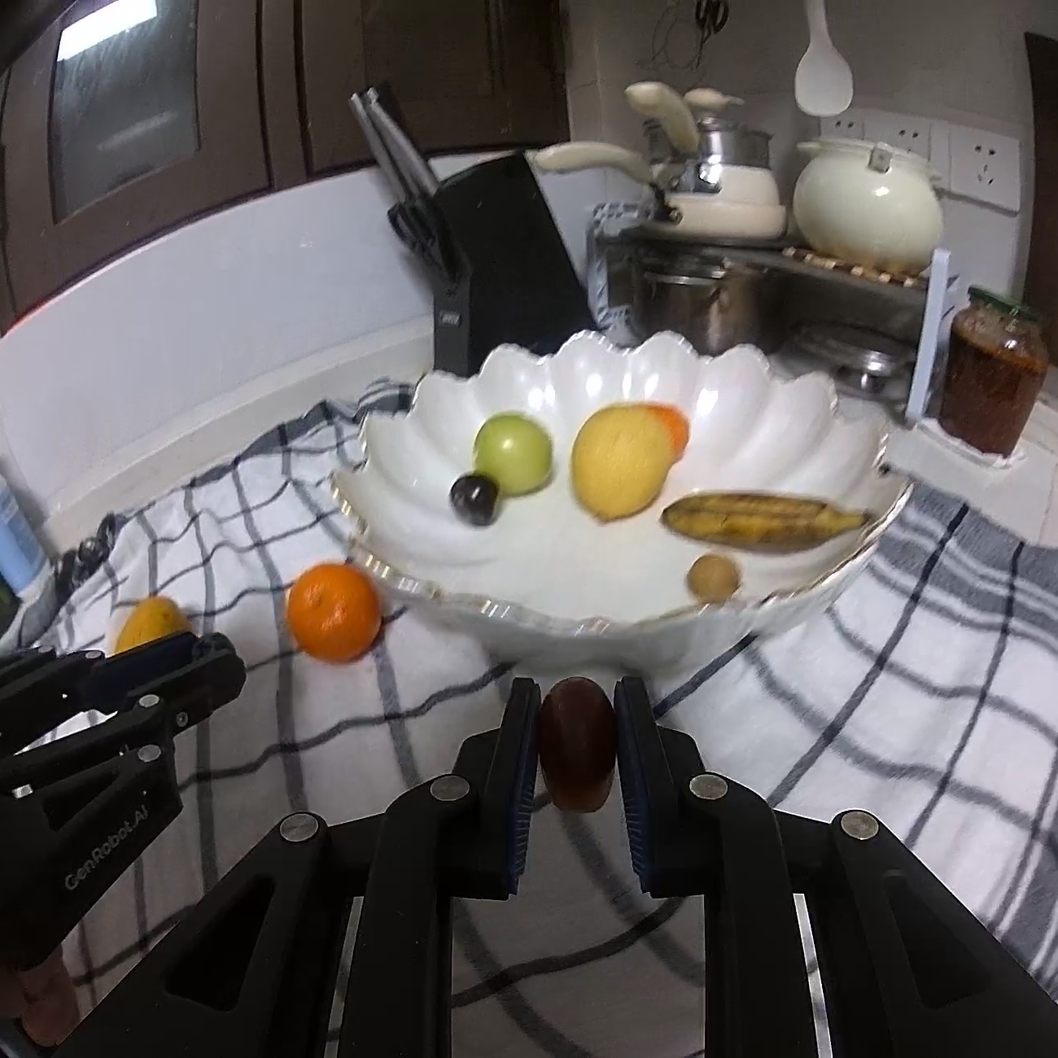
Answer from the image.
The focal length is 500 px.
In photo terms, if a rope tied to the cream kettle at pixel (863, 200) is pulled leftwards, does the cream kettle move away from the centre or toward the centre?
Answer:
Toward the centre
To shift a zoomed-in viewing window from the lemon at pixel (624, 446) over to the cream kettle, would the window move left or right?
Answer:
Right
